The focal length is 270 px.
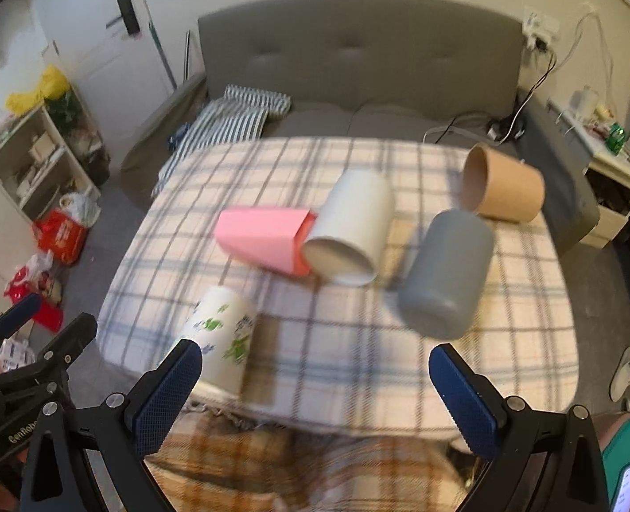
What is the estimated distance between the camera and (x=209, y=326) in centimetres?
19.2

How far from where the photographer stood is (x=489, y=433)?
0.053m

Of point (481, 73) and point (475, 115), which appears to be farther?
point (475, 115)

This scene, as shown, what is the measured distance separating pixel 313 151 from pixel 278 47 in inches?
25.94

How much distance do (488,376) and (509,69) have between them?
3.065 feet

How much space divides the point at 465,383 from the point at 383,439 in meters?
0.152

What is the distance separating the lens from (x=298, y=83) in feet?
2.703

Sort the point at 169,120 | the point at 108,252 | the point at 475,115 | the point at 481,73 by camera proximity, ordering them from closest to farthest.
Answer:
the point at 481,73 < the point at 475,115 < the point at 169,120 < the point at 108,252

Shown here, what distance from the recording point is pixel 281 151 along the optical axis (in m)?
0.407

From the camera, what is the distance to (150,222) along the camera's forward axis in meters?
0.354

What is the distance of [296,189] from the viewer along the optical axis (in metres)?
0.352

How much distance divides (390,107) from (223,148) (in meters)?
0.653

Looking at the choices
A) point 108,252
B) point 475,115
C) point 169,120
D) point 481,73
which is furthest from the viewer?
point 108,252

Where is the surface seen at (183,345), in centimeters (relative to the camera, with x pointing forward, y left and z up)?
(9.3, 5.1, -3.4)

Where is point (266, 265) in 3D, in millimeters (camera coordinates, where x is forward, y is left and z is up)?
(260, 47, -9)

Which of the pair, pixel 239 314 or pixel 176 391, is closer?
pixel 176 391

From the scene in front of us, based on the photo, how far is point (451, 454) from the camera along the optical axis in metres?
0.168

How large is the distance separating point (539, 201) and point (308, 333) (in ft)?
0.990

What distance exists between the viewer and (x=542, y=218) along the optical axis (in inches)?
11.19

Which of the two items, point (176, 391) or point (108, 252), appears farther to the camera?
point (108, 252)

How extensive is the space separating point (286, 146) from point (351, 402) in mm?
370

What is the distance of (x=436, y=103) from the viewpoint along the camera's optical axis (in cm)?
75.3

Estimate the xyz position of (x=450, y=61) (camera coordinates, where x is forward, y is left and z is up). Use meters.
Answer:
(0.622, -0.425, 0.618)
